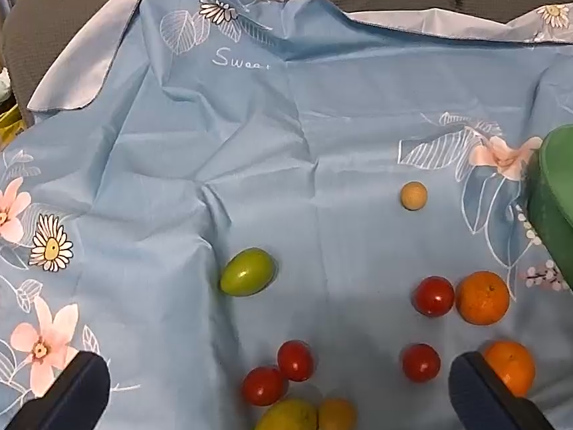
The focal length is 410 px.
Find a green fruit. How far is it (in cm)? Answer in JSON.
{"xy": [247, 274], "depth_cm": 31.7}
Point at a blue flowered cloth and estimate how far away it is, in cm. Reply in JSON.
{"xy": [207, 124], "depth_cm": 47.3}
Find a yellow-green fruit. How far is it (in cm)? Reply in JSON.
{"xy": [288, 425], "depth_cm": 23.5}
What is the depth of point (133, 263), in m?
0.345
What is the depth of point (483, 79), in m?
0.517
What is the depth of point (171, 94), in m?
0.509
